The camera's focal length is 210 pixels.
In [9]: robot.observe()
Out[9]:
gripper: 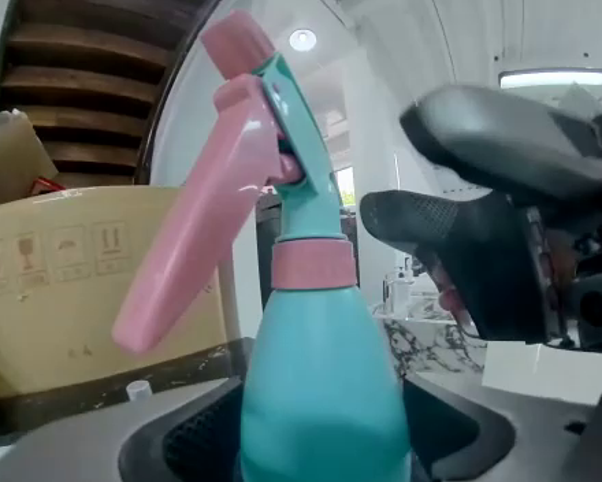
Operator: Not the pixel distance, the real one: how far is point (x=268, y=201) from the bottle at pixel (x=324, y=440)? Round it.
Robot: 93 cm
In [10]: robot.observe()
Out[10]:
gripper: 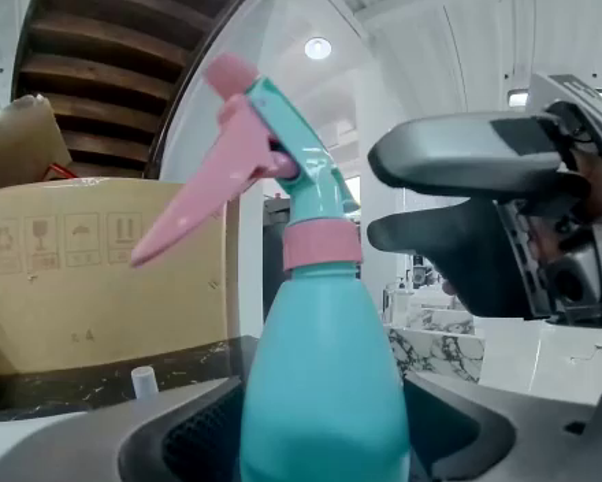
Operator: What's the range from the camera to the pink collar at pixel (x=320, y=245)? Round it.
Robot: 7 cm
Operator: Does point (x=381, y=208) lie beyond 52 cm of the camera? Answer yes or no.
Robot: yes
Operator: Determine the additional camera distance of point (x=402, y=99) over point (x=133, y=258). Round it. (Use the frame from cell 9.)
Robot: 178 cm
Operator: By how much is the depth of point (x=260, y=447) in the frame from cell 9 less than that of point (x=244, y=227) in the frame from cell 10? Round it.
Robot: 62 cm
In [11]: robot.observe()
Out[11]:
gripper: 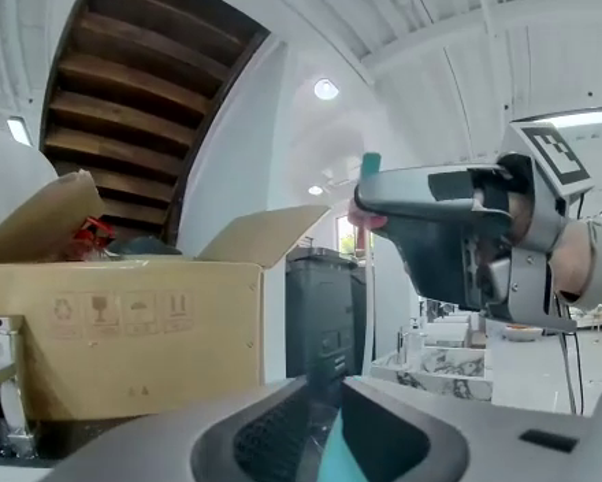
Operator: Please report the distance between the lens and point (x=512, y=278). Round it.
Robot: 10 cm
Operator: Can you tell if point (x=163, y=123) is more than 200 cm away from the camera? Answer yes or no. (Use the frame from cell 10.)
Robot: no
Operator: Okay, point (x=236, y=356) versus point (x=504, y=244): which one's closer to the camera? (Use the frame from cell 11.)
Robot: point (x=504, y=244)
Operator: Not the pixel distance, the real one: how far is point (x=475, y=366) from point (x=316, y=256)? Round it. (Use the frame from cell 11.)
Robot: 94 cm
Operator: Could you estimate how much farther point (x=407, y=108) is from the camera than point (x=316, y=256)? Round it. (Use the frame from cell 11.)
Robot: 76 cm
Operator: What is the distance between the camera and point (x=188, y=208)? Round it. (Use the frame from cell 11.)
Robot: 191 cm
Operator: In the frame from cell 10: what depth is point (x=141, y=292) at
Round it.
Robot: 26 cm
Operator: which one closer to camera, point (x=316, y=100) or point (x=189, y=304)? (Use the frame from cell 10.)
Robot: point (x=189, y=304)
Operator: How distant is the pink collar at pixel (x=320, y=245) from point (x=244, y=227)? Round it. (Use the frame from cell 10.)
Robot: 63 cm
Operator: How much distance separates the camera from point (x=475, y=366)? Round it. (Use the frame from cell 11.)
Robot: 64 cm
